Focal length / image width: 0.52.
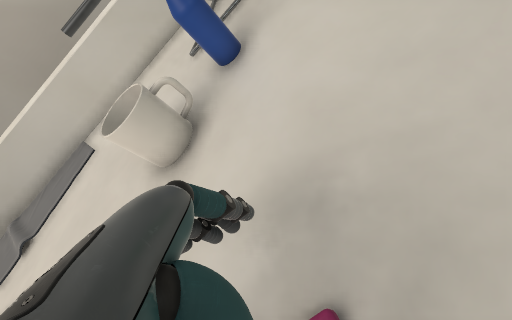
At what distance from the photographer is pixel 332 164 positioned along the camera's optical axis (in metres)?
0.249

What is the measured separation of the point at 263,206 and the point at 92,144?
1.979 feet

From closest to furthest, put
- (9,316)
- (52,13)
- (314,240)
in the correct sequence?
1. (9,316)
2. (314,240)
3. (52,13)

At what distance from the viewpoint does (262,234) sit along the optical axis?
0.848ft

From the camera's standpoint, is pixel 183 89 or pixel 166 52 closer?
pixel 183 89

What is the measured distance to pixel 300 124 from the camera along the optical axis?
0.974 ft

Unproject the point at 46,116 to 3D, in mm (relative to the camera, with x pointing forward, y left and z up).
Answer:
(685, 521, 108)

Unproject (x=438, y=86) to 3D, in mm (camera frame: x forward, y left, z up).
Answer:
(225, -149, 60)

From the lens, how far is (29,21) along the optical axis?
0.901 metres

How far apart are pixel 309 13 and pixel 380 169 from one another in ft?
0.899

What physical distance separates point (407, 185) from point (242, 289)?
16.1 cm

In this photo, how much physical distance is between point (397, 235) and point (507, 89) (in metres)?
0.128

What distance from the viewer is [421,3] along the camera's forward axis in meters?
0.277

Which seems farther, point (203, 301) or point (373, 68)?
point (373, 68)

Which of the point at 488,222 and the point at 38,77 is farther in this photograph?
the point at 38,77

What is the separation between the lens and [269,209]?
0.267 m

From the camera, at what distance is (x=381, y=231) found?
0.198 meters

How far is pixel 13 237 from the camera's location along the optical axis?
65.9 centimetres

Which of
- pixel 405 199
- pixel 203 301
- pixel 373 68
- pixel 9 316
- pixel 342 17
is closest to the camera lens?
pixel 9 316

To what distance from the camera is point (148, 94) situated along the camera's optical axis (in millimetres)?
371

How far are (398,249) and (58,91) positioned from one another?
787 millimetres

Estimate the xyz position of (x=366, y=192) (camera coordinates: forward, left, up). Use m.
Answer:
(0.218, -0.088, -0.026)

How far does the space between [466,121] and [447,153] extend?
28 millimetres
